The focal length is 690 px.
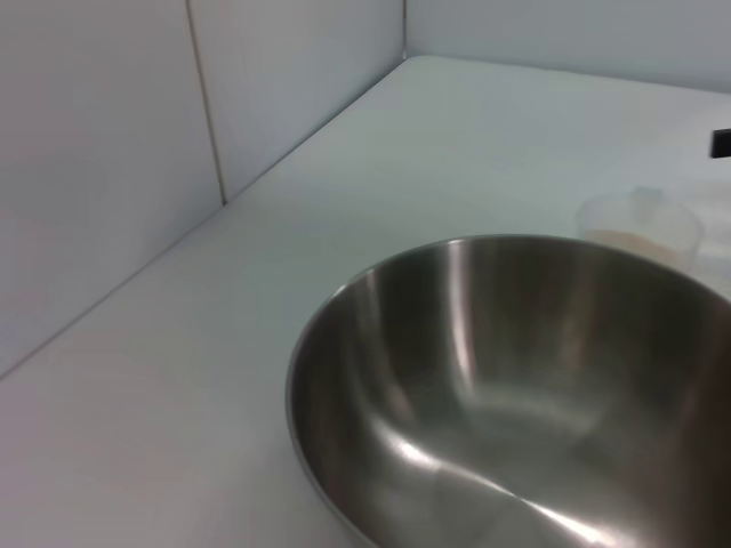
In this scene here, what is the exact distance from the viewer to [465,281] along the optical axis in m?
0.393

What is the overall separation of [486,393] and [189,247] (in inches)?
10.77

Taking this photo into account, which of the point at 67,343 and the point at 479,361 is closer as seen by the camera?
the point at 479,361

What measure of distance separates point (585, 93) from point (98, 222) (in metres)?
0.511

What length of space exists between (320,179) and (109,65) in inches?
8.64

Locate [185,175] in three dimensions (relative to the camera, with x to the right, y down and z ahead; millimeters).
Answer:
(-136, -80, 550)

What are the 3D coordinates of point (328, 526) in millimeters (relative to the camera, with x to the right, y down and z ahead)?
(-15, 126, 351)

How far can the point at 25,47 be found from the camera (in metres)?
0.404

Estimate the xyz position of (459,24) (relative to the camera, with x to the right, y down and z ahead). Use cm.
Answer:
(11.9, -29.7, 82.2)

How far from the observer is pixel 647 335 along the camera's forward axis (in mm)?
376

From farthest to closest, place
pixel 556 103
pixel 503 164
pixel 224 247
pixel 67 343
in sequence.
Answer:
pixel 556 103 > pixel 503 164 > pixel 224 247 > pixel 67 343

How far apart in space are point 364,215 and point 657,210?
0.760 feet

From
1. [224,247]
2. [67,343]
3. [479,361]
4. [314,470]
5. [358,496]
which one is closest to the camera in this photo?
[314,470]

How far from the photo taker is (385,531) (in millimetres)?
341

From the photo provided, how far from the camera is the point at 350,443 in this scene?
1.162ft

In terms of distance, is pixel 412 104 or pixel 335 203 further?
pixel 412 104

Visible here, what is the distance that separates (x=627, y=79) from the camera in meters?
0.769

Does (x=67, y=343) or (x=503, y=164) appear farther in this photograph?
(x=503, y=164)

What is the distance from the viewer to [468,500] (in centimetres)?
35.4

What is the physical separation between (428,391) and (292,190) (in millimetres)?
281

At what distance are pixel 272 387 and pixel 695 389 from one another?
23.5 centimetres

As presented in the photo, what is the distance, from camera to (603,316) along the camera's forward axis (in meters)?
0.388

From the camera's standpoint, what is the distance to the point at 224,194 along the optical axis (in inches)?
23.58
